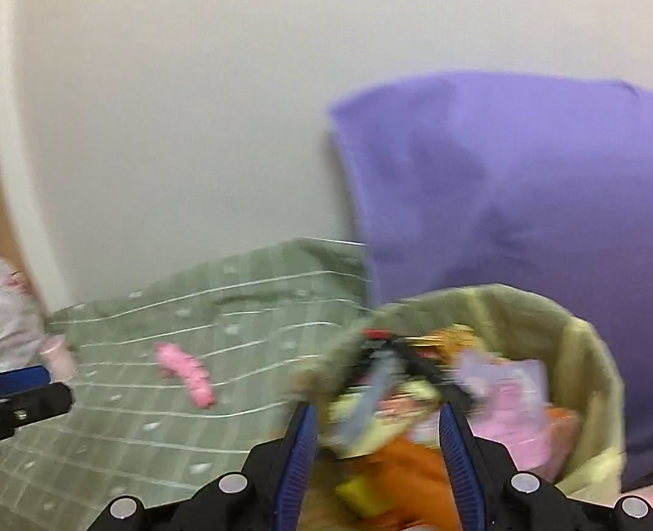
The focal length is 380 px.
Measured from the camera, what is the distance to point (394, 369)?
9.20 inches

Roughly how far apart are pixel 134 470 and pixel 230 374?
17.1 centimetres

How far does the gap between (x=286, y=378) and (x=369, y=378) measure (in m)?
0.178

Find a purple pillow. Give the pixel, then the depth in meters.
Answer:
(621,212), 0.287 meters

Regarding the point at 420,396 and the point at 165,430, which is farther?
the point at 165,430

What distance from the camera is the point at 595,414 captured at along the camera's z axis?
16.9 cm

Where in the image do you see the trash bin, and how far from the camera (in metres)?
(590, 348), 0.194 metres

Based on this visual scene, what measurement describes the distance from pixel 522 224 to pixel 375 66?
0.858 feet

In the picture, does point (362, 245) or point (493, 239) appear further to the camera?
point (362, 245)

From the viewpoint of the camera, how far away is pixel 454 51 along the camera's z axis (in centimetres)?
39.1

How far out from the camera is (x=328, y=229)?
50.4 centimetres

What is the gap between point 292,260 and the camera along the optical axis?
1.618 feet

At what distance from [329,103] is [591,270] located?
0.354m

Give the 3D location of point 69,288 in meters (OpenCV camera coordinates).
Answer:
(-0.527, 0.023, 0.644)

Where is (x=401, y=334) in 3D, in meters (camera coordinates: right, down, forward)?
(0.061, 0.056, 0.301)

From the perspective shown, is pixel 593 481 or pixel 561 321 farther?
pixel 561 321

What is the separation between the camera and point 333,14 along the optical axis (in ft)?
1.317

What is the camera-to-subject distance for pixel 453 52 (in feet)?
1.286

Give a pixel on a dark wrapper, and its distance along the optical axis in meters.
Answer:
[394,350], 0.243 meters

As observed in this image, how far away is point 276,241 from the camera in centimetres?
52.4
